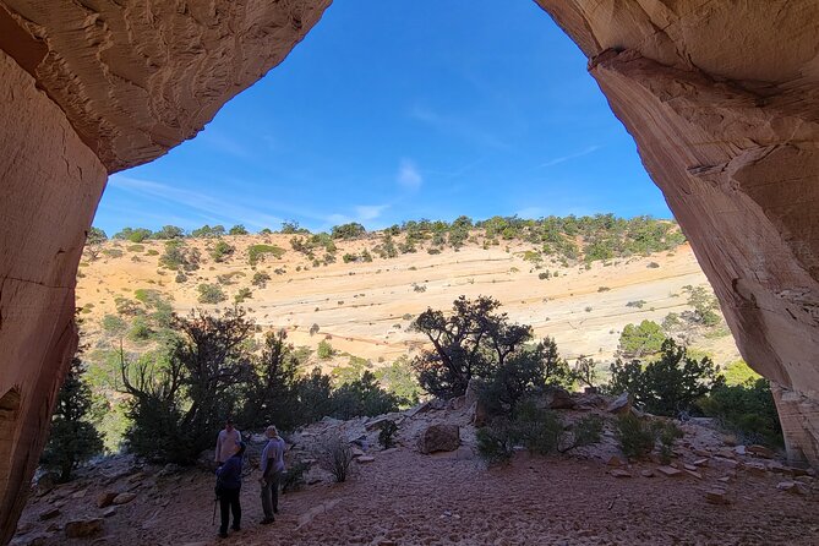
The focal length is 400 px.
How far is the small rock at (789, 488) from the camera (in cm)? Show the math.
Endpoints: (777, 485), (802, 489)
True size: about 35.0 cm
Size in the image = sqrt((802 - 777)^2 + (489 - 485)^2) = 25 px
Distance from the camera = focal length * true size / size in the image = 400 * 35.0 / 25 = 560.0 cm
